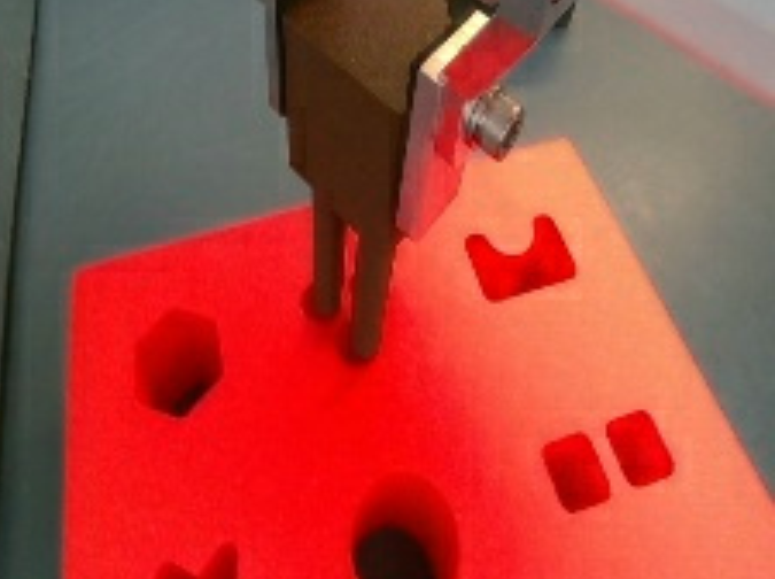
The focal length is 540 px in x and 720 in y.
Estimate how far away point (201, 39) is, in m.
0.37
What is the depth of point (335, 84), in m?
0.13
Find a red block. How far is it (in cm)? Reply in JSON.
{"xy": [208, 415], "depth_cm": 19.5}
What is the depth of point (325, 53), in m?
0.13
